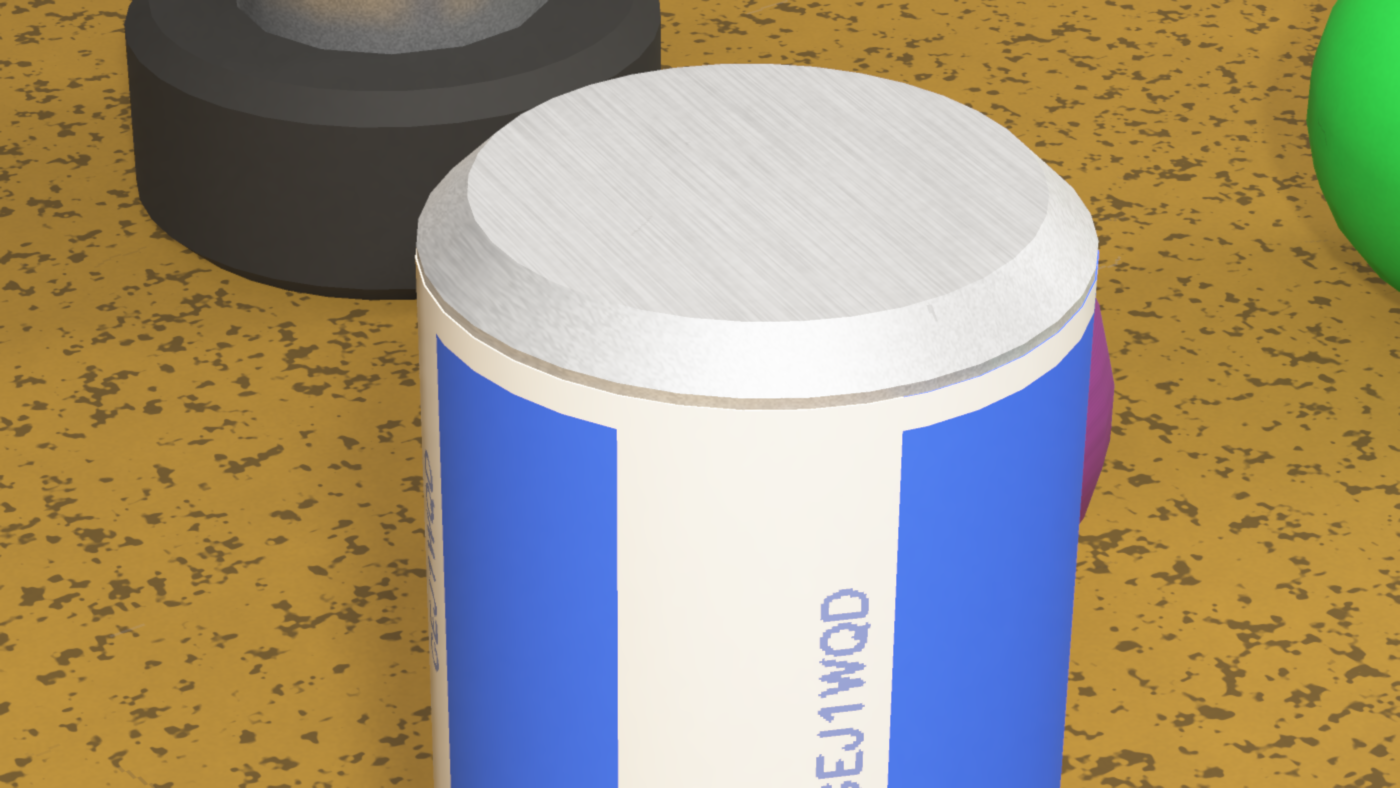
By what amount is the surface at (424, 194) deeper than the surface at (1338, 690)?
7.7 cm
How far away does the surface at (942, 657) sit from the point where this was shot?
26.9 cm
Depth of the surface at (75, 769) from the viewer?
43.5 cm
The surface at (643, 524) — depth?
26.0 cm
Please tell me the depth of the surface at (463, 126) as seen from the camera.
52.5 cm
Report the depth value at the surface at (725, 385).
25.4 cm
